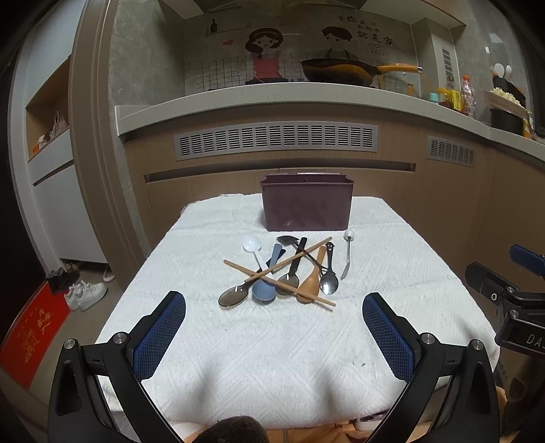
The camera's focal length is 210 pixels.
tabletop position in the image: column 392, row 259
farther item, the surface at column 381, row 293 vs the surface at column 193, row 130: The surface at column 193, row 130.
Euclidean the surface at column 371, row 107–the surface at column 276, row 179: 0.347 meters.
